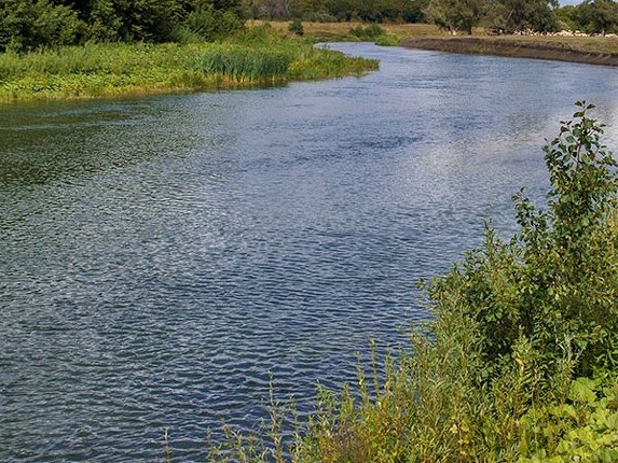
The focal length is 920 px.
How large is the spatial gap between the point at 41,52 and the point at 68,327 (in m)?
37.1

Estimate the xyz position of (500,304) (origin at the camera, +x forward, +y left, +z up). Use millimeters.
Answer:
(8775, -1840, -695)

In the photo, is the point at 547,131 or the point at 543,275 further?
the point at 547,131

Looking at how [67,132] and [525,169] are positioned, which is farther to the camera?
[67,132]

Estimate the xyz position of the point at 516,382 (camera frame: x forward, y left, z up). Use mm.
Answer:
(7361, -1661, -1212)

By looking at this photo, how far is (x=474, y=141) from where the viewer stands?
28496mm

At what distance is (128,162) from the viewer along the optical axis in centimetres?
2434

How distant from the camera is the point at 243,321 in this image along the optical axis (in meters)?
11.9

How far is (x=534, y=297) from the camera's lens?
8812 millimetres

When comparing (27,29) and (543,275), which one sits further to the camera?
(27,29)

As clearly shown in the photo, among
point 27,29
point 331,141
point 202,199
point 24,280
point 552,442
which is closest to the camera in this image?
point 552,442

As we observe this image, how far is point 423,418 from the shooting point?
278 inches

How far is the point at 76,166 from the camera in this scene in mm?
23371

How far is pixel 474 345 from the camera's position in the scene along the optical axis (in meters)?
8.68

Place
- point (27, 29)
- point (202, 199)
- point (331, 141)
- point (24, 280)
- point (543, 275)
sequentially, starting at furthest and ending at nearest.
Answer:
1. point (27, 29)
2. point (331, 141)
3. point (202, 199)
4. point (24, 280)
5. point (543, 275)

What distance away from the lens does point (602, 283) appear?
8652 mm

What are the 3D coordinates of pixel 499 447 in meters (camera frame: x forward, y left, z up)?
(7.20, -1.49, -1.69)

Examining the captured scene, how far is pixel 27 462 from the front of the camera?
27.7 feet

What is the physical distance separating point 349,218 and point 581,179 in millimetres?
8956

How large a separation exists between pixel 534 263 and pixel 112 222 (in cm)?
1045

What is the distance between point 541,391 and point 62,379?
523 cm

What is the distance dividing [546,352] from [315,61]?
167ft

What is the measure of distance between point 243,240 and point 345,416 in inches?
364
